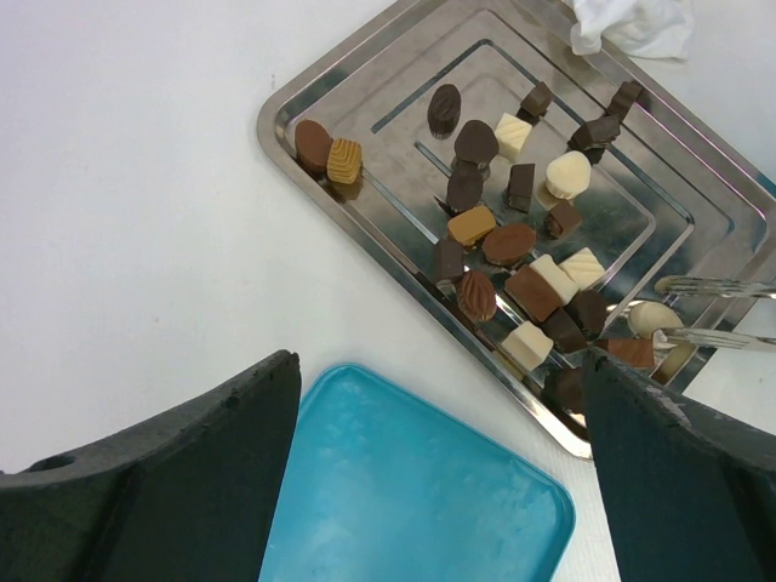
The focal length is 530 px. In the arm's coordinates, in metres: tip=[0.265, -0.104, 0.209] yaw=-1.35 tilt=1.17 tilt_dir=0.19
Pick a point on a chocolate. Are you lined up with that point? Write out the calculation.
Chocolate: pixel (446, 102)
Going straight down, the gripper lands at: (421, 406)
Offset right in the picture: about 0.015 m
Offset up in the picture: about 0.215 m
Picture right, in the arm's axes = (cos(yaw), sin(yaw)) = (cos(-1.35), sin(-1.35)) = (0.219, -0.976)
Picture up, in the arm's axes = (-sin(yaw), cos(yaw)) = (0.976, 0.219)
Move = offset right * picture right + offset up * picture up = 0.015 * (0.219, -0.976) + 0.215 * (0.976, 0.219) = (0.213, 0.032) m
Target = tip + move = (0.265, -0.104) + (0.213, 0.032) = (0.478, -0.072) m
Distance to move = sqrt(0.213^2 + 0.032^2) = 0.215 m
Lined up (within 0.02 m)? 0.215 >= 0.02, so no
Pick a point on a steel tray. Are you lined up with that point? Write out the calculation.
Steel tray: pixel (685, 212)
Going straight down, the gripper lands at: (421, 406)
Offset right in the picture: about 0.197 m
Offset up in the picture: about 0.141 m
Picture right, in the arm's axes = (cos(yaw), sin(yaw)) = (cos(-1.35), sin(-1.35)) = (0.219, -0.976)
Picture up, in the arm's axes = (-sin(yaw), cos(yaw)) = (0.976, 0.219)
Move = offset right * picture right + offset up * picture up = 0.197 * (0.219, -0.976) + 0.141 * (0.976, 0.219) = (0.181, -0.161) m
Target = tip + move = (0.265, -0.104) + (0.181, -0.161) = (0.446, -0.265) m
Distance to move = sqrt(0.181^2 + (-0.161)^2) = 0.242 m
Lined up (within 0.02 m)? 0.242 >= 0.02, so no
